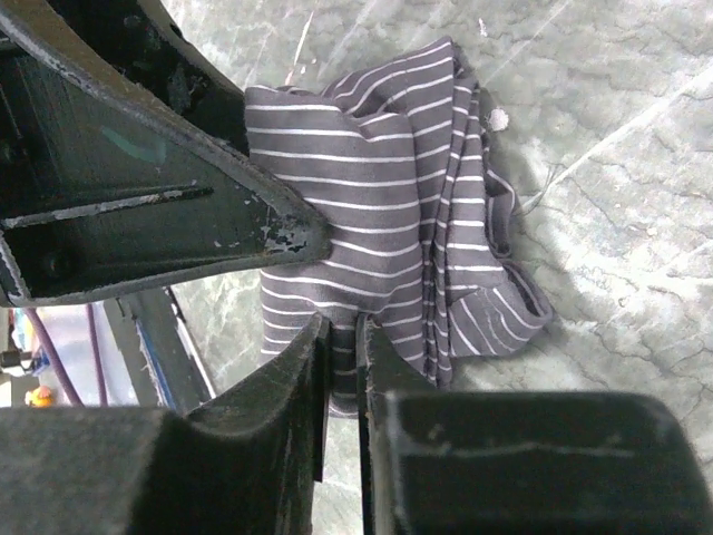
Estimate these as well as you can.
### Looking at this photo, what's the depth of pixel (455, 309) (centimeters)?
14.9cm

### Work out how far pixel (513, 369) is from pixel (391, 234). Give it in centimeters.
5.5cm

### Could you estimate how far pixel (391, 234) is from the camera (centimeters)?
13.6cm

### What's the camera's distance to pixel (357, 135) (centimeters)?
13.1cm

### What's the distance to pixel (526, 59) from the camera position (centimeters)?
13.7cm

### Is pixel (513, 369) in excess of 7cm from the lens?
Yes

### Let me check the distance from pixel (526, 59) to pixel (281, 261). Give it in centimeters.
9.1cm

